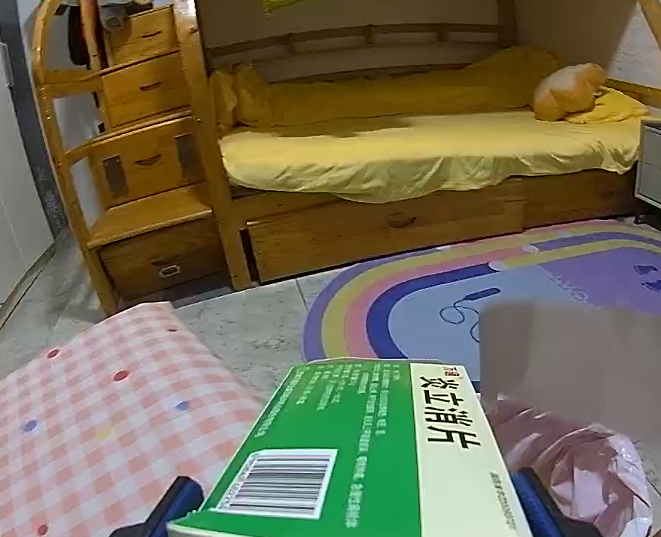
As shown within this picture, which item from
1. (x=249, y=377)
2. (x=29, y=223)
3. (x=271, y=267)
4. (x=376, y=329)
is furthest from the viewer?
(x=29, y=223)

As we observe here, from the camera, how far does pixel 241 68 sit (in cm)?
215.4

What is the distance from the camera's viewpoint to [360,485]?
9.5 cm

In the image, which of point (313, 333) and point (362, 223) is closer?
point (313, 333)

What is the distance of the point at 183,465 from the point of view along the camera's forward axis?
0.873ft

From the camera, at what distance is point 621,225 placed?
1544mm

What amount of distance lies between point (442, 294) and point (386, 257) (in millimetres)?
298

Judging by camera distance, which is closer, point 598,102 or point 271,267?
point 271,267

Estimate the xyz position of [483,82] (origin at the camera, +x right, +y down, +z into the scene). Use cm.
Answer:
(82.6, -108.8, 236.1)

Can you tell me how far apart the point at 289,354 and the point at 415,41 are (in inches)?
90.10

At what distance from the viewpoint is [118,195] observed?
153.7 cm

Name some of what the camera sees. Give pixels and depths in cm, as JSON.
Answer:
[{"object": "pink checked cloth", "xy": [54, 459], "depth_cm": 28.3}, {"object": "green-and-white medicine box", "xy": [354, 503], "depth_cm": 8.8}]

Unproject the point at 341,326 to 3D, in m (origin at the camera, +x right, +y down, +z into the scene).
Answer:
(0.027, 0.146, 1.158)

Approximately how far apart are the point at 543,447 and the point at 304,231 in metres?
1.020

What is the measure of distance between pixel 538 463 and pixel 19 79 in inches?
110.18

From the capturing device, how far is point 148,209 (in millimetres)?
1443

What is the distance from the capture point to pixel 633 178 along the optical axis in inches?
61.26

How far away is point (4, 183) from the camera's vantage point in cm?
176.8
